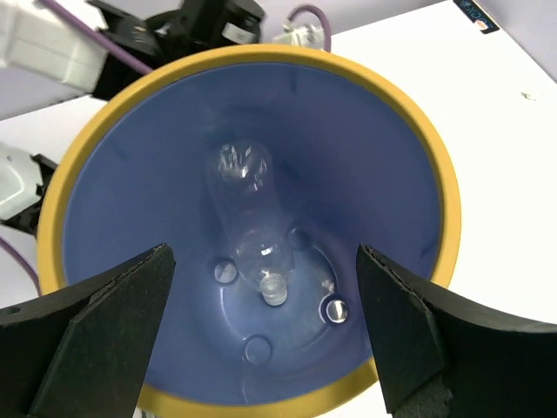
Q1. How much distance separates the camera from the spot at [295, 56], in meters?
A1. 0.242 m

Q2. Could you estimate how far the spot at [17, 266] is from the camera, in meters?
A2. 0.493 m

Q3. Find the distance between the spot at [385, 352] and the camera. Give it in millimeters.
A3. 111 mm

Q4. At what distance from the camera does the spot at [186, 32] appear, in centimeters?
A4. 30.8 cm

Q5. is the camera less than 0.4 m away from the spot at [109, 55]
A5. yes

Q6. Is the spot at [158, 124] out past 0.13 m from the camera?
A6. yes

